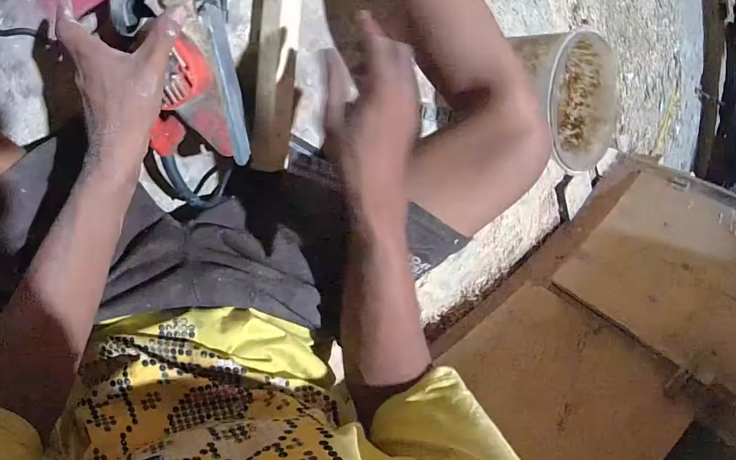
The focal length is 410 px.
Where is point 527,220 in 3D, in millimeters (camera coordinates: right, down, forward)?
(333, -11, 806)

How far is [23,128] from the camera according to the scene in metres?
0.341

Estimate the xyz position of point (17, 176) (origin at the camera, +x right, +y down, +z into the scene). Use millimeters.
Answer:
(-308, -38, 264)

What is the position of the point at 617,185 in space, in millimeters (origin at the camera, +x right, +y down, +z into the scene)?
(599, -77, 839)

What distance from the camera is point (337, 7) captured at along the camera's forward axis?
0.479 metres

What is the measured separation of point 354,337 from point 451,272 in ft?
1.288

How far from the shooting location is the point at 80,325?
0.835ft

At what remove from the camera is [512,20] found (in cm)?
61.5

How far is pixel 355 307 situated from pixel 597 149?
46.6 centimetres

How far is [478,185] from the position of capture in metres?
0.420

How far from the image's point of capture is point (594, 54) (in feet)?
1.742

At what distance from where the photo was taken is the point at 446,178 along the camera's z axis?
41.1 cm

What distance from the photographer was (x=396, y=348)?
0.384 metres

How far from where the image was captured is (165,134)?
37.6cm

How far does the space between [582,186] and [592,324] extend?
1.118 ft

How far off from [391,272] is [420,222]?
0.251 feet
